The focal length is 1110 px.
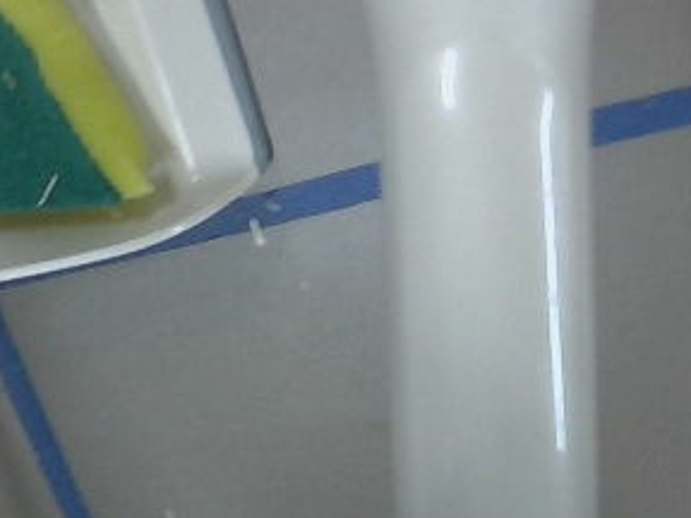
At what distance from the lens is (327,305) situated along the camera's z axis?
31.8 centimetres

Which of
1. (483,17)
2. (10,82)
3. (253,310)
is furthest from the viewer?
(253,310)

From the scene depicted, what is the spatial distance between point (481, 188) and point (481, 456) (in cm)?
3.0

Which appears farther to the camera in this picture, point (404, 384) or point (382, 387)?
point (382, 387)

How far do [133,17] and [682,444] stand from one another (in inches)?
7.52

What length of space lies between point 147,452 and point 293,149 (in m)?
0.113

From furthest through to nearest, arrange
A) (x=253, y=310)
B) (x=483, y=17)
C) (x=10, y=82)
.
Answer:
1. (x=253, y=310)
2. (x=10, y=82)
3. (x=483, y=17)

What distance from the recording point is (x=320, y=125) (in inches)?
11.76

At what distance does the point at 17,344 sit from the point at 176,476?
63 mm

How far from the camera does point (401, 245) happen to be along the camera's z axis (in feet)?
0.404

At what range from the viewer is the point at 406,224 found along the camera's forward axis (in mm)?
123

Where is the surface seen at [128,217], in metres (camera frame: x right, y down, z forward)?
(-0.056, -0.011, 0.292)

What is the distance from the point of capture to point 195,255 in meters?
0.321

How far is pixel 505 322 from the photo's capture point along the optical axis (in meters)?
0.119

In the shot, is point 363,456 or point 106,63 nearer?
point 106,63

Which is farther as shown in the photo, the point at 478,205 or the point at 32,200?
the point at 32,200

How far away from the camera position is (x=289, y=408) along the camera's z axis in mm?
334

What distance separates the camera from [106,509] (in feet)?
1.189

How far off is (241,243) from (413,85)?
0.201m

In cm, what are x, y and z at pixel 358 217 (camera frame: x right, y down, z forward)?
(0.4, -1.1, 30.6)

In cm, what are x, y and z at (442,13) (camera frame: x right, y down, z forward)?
(1.0, -2.6, 11.6)

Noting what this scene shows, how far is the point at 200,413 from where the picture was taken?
0.341 meters

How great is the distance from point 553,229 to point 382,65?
26 mm
